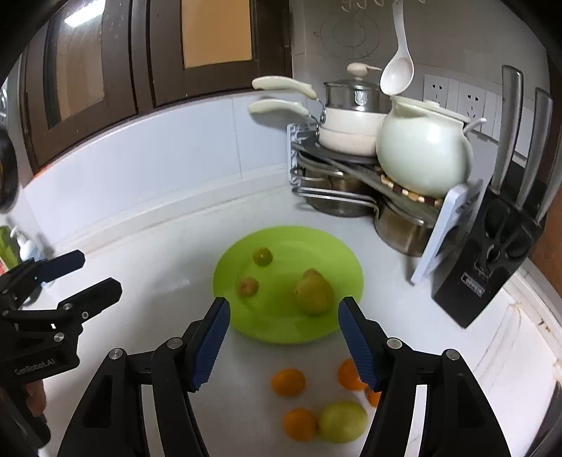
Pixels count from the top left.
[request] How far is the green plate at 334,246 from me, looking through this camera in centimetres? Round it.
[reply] 35 centimeters
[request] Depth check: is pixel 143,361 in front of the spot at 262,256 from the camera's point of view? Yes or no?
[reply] yes
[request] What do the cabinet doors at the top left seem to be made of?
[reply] Dark wood with glass-like panels
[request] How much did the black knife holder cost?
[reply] Can't tell from the photo
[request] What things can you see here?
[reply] There are fruits, a round green board, stacked pots and pans, a white ladle, a black knife holder, wall outlets, cabinets and black grippers.
